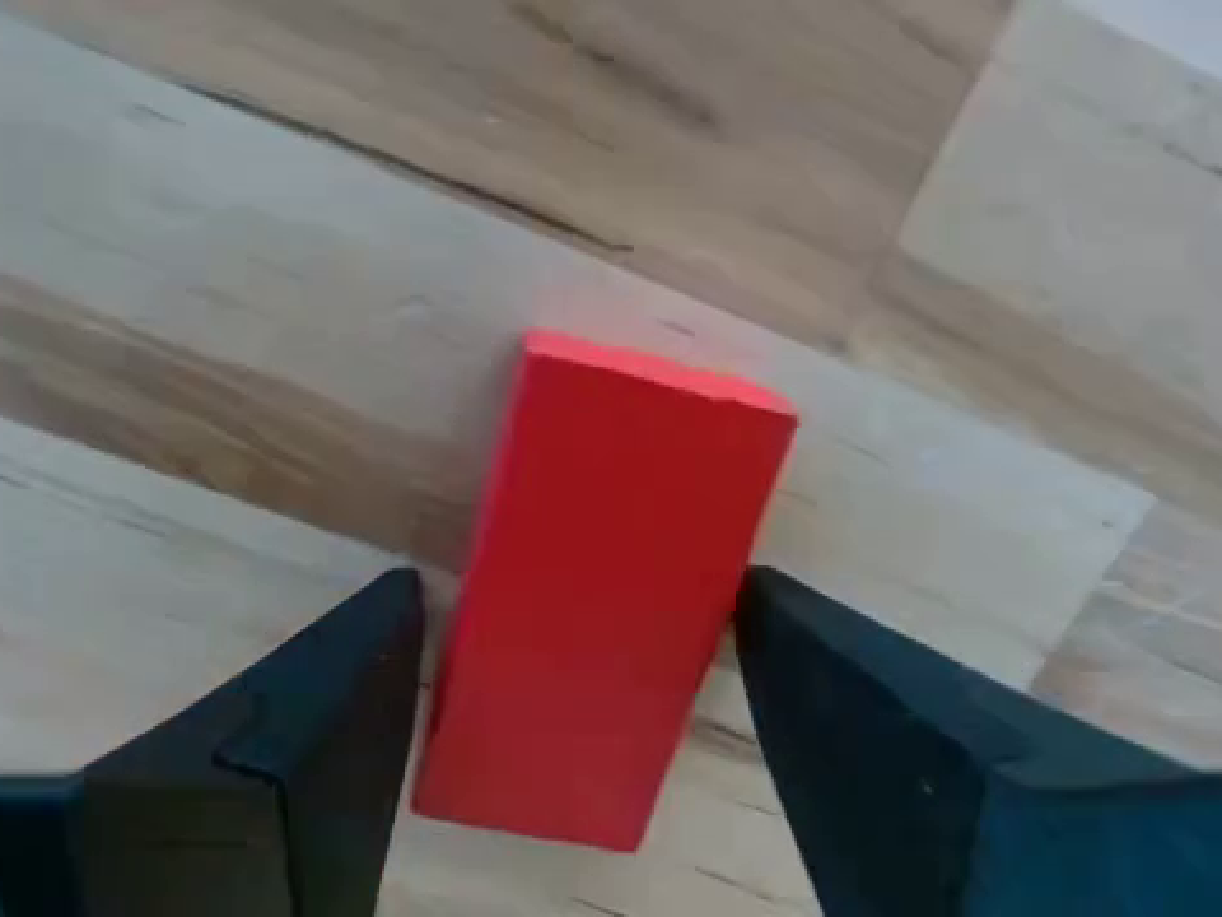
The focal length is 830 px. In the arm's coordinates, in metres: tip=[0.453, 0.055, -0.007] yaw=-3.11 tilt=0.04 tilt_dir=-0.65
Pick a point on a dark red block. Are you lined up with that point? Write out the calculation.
Dark red block: pixel (617, 592)
Spot straight below the gripper: (587, 601)
Gap right in the image ≈ 0.001 m
Gap up in the image ≈ 0.011 m
Image right, in the arm's axes = (cos(yaw), sin(yaw)) = (cos(-3.11), sin(-3.11)) = (-1.000, -0.032)
Image up, in the arm's axes = (-sin(yaw), cos(yaw)) = (0.032, -1.000)
Move = gap right × image right + gap up × image up = 0.001 × (-1.000, -0.032) + 0.011 × (0.032, -1.000) = (-0.001, -0.011) m
Target = tip + move = (0.453, 0.055) + (-0.001, -0.011) = (0.452, 0.044) m
Length of the move = √((-0.001)² + (-0.011)²) = 0.011 m
Lined up (within 0.02 m)? 0.011 < 0.02, so yes
